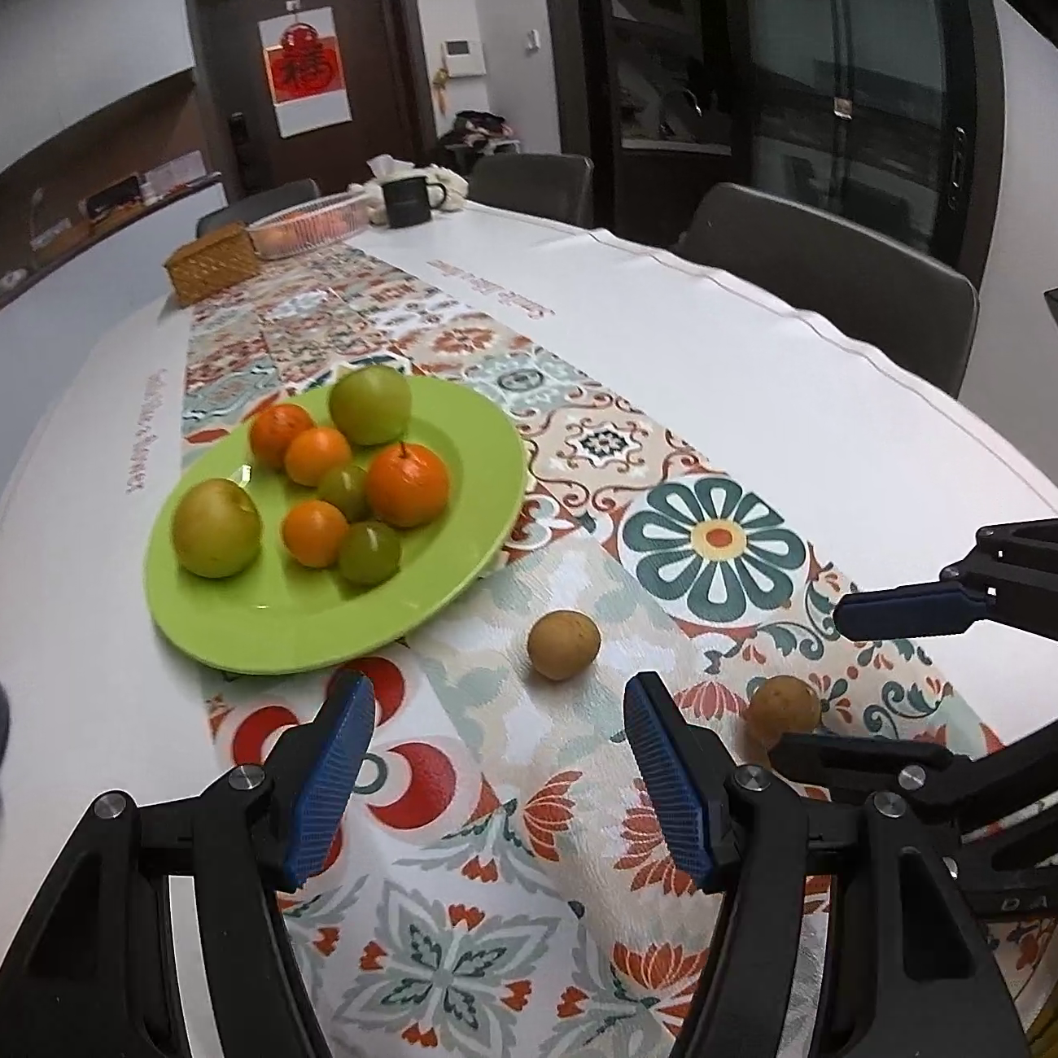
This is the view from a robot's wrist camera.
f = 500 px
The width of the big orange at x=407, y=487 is 39 mm.
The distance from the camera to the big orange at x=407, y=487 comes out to 222 mm.
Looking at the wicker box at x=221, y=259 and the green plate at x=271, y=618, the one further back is the wicker box.
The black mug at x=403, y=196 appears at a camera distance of 718 mm.
